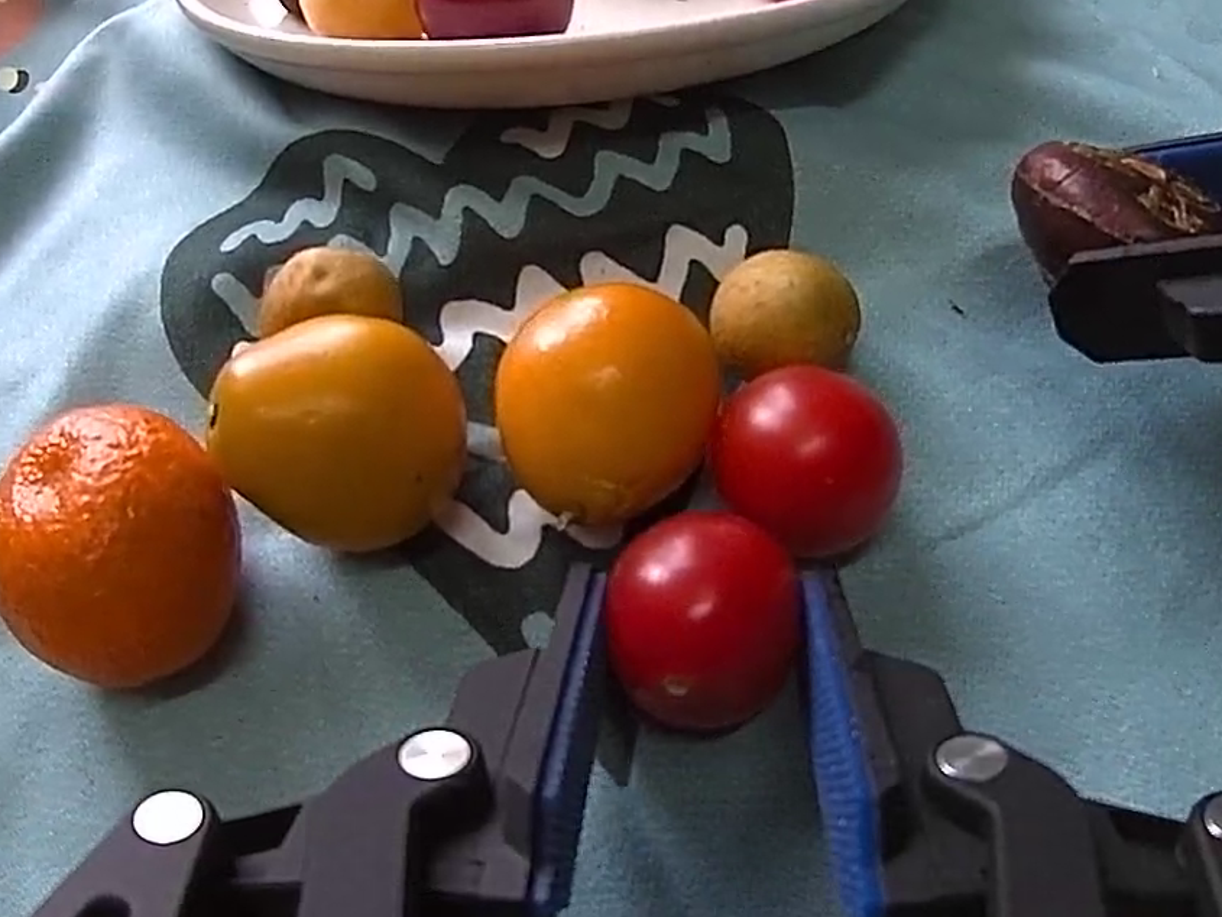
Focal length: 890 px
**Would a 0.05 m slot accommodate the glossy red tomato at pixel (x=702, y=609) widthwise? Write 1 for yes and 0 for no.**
1

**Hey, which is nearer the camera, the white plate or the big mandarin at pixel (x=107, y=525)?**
I'd say the big mandarin.

